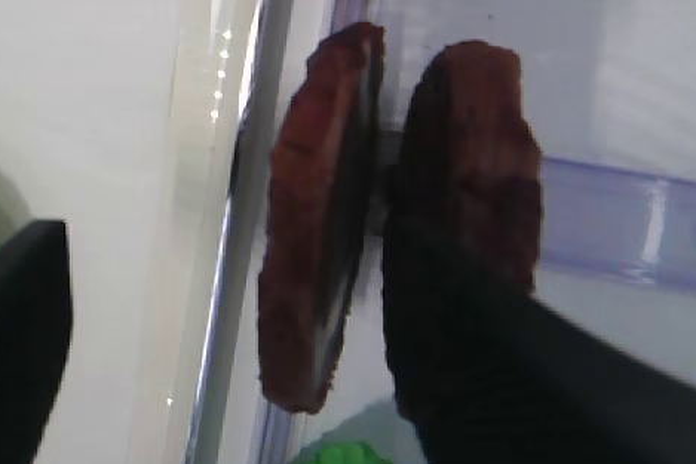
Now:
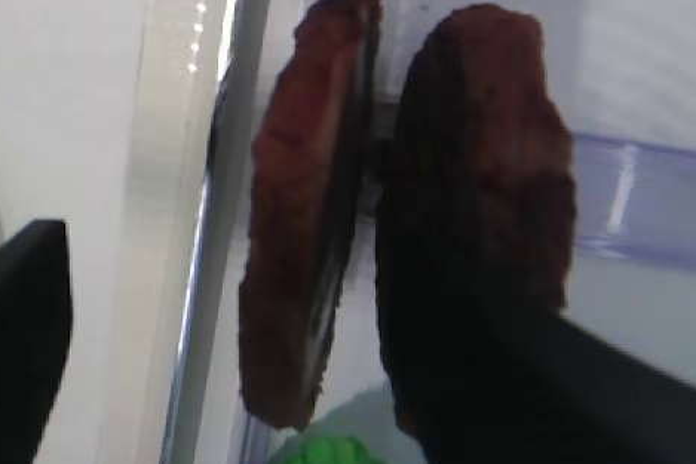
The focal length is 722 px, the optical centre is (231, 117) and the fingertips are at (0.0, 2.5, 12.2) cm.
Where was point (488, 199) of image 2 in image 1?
[468, 199]
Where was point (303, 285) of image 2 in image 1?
[312, 273]
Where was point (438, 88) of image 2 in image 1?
[433, 114]
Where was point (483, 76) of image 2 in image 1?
[465, 98]
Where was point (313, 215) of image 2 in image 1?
[321, 212]
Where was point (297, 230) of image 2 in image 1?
[307, 224]
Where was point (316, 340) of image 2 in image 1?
[326, 332]
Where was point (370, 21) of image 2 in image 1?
[373, 54]
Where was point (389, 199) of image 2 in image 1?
[393, 214]
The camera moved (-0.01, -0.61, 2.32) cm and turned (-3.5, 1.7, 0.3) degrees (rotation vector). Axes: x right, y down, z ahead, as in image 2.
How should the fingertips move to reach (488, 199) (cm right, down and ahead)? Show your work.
In image 1: (468, 199)
Lens distortion: small
With the camera's turn undone = (468, 199) rotated by (3.5, -1.7, -0.3) degrees = (444, 153)
Parallax in y = 153 − 199 = -46 px
Pixels from centre = 153 − 117 = 36 px
Depth = (focal length × move down − pixels from centre × move ahead) / parallax = (722 × (-0.61) − 36 × 2.32) / (-46) = (-440.42 − 83.52) / (-46) = -523.94 / (-46) = 11.4 cm
Right of the camera = (x − centre x) × depth / focal length = (488 − 231) × 11.4 / 722 = 4.1 cm
Down from the camera = (y − centre y) × depth / focal length = (199 − 117) × 11.4 / 722 = 1.3 cm
Offset = (right, down, depth) − fingertips = (4.1, 1.3, 11.4) − (0.0, 2.5, 12.2) = (4.1, -1.2, -0.8) cm
Between the fingers? maybe
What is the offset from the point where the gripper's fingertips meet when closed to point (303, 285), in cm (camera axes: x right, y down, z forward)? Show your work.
In image 1: (312, 273)
Lens distortion: small
With the camera's turn undone = (312, 273) rotated by (3.5, -1.7, -0.3) degrees = (290, 227)
Parallax in y = 227 − 285 = -58 px
Pixels from centre = 227 − 117 = 110 px
Depth = (focal length × move down − pixels from centre × move ahead) / parallax = (722 × (-0.61) − 110 × 2.32) / (-58) = (-440.42 − 255.2) / (-58) = -695.62 / (-58) = 12.0 cm
Right of the camera = (x − centre x) × depth / focal length = (303 − 231) × 12.0 / 722 = 1.2 cm
Down from the camera = (y − centre y) × depth / focal length = (285 − 117) × 12.0 / 722 = 2.8 cm
Offset = (right, down, depth) − fingertips = (1.2, 2.8, 12.0) − (0.0, 2.5, 12.2) = (1.2, 0.3, -0.2) cm
Between the fingers? yes
